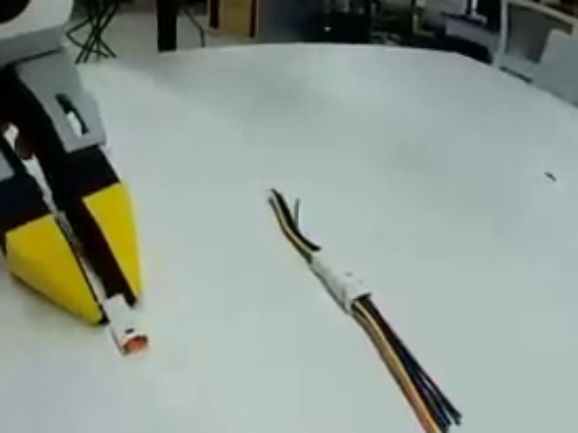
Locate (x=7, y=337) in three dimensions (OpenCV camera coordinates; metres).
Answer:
(-0.113, 0.047, 0.149)

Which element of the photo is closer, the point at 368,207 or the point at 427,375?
the point at 427,375

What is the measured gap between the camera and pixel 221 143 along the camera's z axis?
329mm

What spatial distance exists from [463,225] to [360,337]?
5.12 inches

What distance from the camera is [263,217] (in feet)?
0.808

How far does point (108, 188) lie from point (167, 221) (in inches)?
2.33

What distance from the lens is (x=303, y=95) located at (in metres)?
0.461

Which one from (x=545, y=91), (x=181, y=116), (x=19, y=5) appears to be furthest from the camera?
(x=545, y=91)

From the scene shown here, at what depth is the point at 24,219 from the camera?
14.9 cm

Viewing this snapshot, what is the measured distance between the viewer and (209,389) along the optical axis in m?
0.146

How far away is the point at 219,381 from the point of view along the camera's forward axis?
150 mm

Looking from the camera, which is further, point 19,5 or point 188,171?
point 188,171

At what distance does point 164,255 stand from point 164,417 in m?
0.091

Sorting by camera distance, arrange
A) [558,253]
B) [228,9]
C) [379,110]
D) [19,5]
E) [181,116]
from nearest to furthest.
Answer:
[19,5] → [558,253] → [181,116] → [379,110] → [228,9]

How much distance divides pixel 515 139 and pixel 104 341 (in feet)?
1.551

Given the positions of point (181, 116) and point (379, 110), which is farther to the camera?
point (379, 110)

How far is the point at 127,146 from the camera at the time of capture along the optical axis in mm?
313

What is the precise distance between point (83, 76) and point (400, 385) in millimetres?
512

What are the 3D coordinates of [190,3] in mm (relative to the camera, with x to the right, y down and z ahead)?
(-1136, -2812, 5223)

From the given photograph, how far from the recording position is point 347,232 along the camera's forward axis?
0.801 feet

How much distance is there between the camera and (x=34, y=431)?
0.117 meters

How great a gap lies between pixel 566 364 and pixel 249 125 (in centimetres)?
29.1

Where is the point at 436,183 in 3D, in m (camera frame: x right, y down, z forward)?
(0.109, -0.026, 0.316)
